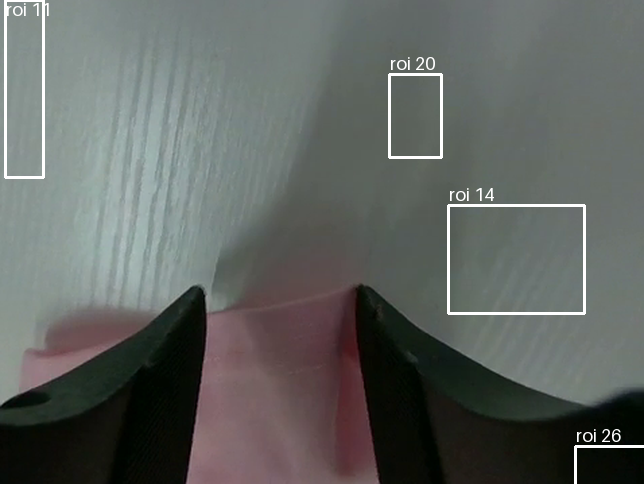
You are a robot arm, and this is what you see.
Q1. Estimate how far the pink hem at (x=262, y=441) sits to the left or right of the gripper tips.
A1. 0.6 centimeters to the left.

